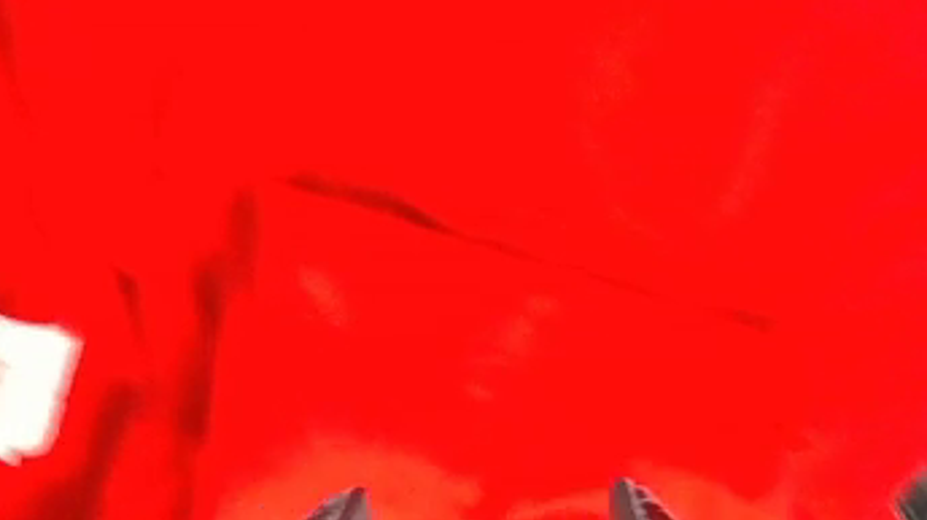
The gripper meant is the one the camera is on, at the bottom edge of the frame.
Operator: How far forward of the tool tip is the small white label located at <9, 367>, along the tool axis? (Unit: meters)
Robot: roughly 0.053 meters
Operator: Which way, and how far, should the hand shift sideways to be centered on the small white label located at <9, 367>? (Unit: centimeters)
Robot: left by 9.3 centimeters
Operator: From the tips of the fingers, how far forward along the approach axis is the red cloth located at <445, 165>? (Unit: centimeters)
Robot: roughly 9.9 centimeters
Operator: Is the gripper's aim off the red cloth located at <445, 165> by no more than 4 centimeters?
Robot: yes
